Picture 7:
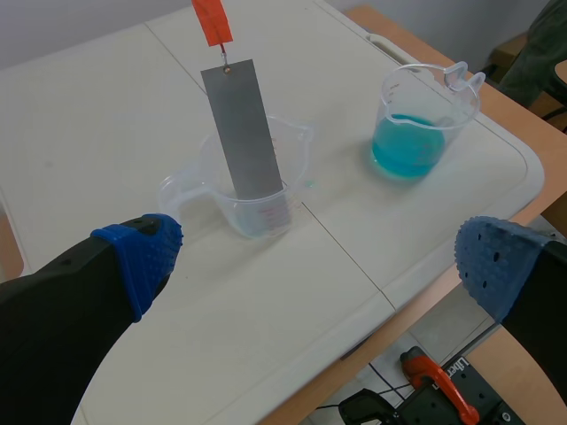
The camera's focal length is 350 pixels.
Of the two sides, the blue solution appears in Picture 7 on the right.
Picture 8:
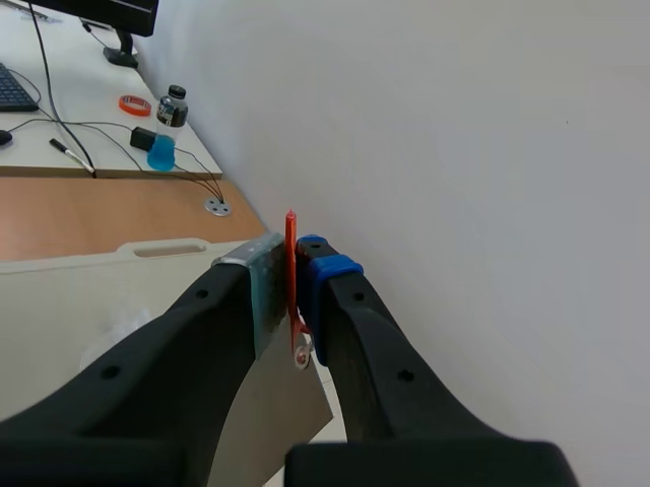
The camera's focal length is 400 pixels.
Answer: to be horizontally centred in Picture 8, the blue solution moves right.
